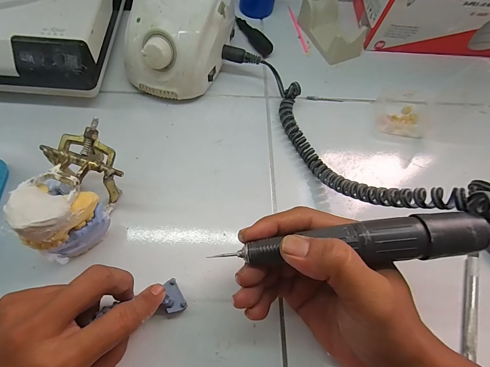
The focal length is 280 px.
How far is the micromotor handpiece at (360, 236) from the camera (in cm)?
18.7
